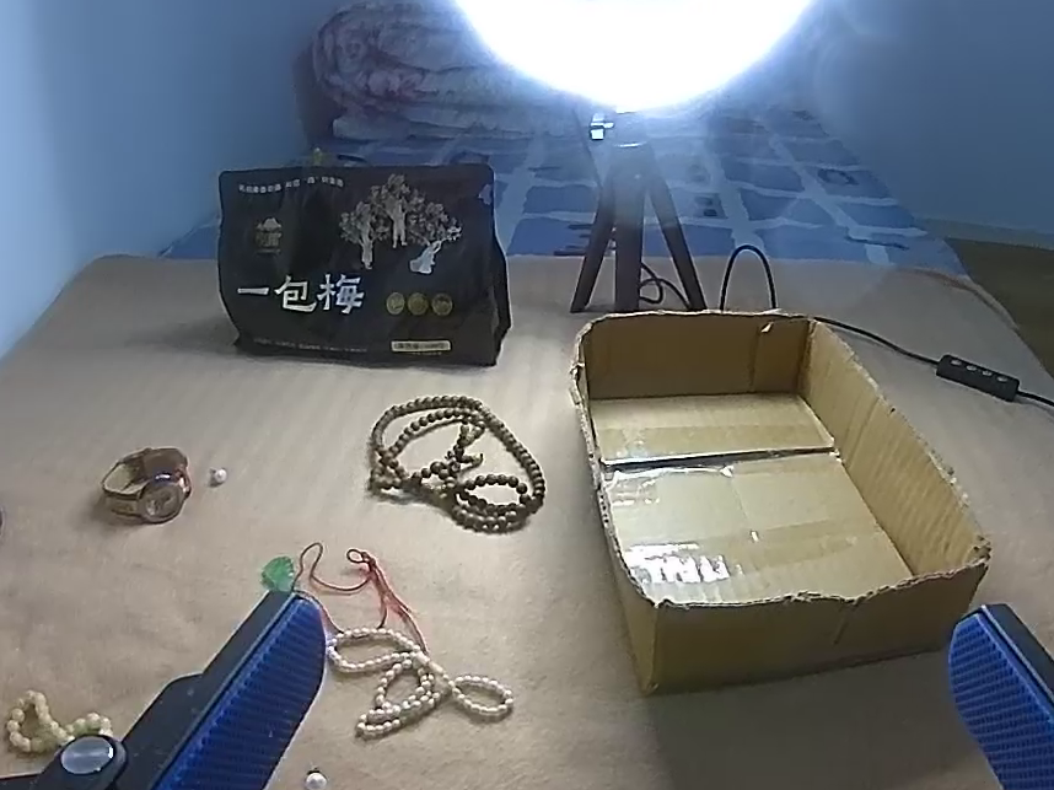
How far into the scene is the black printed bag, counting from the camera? I'd say 56 centimetres.
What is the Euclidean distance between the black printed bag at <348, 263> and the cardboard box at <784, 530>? About 38 centimetres apart.
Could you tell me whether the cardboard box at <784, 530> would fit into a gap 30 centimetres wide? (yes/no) yes
